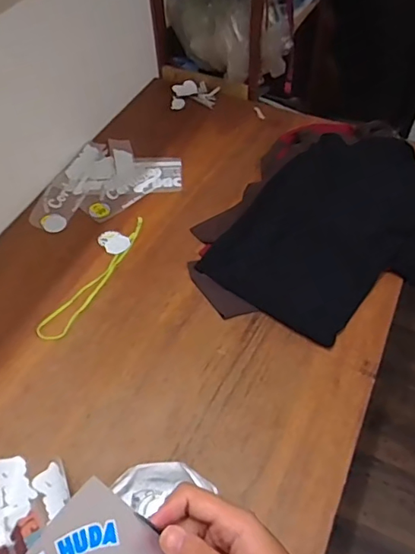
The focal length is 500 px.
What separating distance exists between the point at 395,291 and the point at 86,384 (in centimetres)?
67.4

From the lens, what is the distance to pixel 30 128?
1304 mm

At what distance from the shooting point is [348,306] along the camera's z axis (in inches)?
41.58

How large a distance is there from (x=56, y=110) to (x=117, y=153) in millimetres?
185

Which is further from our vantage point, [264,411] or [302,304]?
[302,304]

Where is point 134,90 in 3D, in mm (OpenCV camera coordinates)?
(-221, -563, 1567)

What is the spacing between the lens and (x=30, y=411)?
909 millimetres

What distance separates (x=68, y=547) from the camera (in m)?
0.281

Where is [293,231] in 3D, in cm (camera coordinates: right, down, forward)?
(18.7, -9.5, 107.9)

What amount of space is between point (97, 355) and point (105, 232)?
35.2 cm

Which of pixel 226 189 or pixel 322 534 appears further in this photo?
pixel 226 189

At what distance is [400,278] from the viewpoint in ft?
3.623

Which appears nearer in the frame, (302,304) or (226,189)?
(302,304)

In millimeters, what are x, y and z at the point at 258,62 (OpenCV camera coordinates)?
(153, -627, 1515)

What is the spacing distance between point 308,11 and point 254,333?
155.7 centimetres

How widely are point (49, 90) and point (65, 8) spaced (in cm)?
20.1

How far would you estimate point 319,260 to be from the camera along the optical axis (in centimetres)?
107.1

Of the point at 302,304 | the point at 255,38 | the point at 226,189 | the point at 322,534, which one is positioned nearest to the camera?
the point at 322,534

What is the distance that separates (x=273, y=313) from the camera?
1.055 meters

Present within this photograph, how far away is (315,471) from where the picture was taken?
0.840 metres

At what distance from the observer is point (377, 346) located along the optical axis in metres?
0.990

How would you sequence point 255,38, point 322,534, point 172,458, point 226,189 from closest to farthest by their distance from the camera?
point 322,534 < point 172,458 < point 226,189 < point 255,38

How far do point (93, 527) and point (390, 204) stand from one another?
0.991 m
